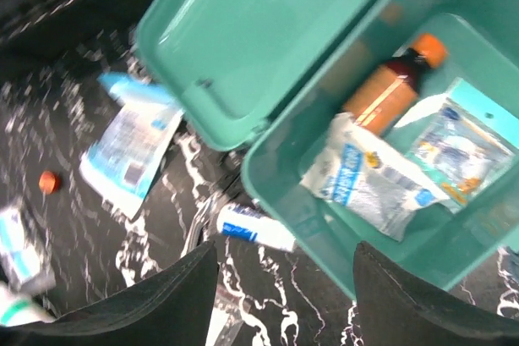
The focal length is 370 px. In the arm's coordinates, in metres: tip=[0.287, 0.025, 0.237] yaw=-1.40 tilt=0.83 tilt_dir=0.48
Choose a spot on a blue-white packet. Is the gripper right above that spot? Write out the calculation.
Blue-white packet: at (122, 159)
Going straight down, the gripper lands at: (350, 200)
Gap right in the image ≈ -0.250 m
Gap up in the image ≈ 0.039 m
Image right, in the arm's axes = (cos(yaw), sin(yaw)) = (cos(-1.40), sin(-1.40)) = (0.170, -0.985)
Image up, in the arm's axes = (-sin(yaw), cos(yaw)) = (0.985, 0.170)
Move = gap right * image right + gap up * image up = -0.250 * (0.170, -0.985) + 0.039 * (0.985, 0.170) = (-0.004, 0.253) m
Goal = tip + move = (0.287, 0.025) + (-0.004, 0.253) = (0.283, 0.278) m
Distance to move = sqrt((-0.004)^2 + 0.253^2) = 0.253 m
Lined up (within 0.02 m)? 0.253 >= 0.02, so no
